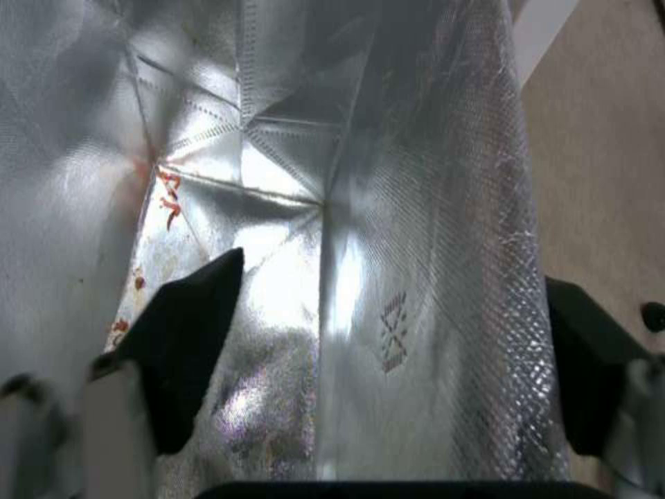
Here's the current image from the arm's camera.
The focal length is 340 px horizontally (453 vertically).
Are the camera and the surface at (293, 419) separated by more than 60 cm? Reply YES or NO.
NO

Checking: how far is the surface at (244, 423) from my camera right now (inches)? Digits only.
11.2

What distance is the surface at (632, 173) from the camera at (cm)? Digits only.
54.1

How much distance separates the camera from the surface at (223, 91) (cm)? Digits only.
25.6

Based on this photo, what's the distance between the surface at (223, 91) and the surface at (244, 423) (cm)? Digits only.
20.3

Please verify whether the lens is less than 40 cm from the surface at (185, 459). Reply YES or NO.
YES

